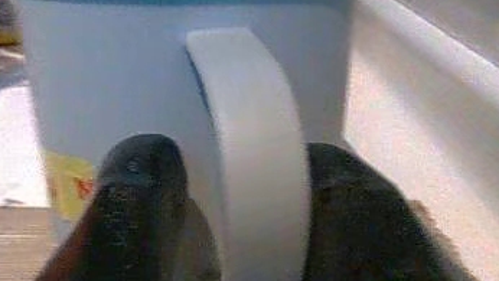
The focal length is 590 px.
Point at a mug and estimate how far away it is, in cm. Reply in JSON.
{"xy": [199, 36], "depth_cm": 10.2}
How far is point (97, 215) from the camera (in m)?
0.07
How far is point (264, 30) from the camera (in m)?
0.11
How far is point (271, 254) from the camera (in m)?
0.08
